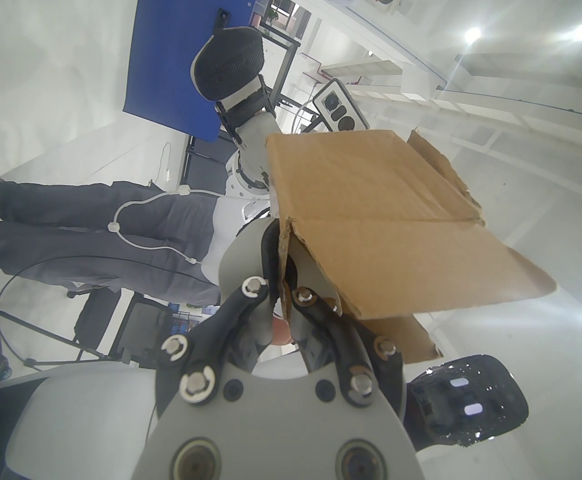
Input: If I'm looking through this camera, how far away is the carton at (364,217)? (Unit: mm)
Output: 92 mm
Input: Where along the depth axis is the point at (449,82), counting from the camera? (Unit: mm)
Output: 4190 mm
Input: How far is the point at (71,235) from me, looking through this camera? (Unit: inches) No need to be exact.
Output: 27 in
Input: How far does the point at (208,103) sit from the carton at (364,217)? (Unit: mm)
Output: 554 mm
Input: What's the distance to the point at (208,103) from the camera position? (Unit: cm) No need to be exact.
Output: 50 cm
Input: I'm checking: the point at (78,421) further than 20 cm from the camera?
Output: yes
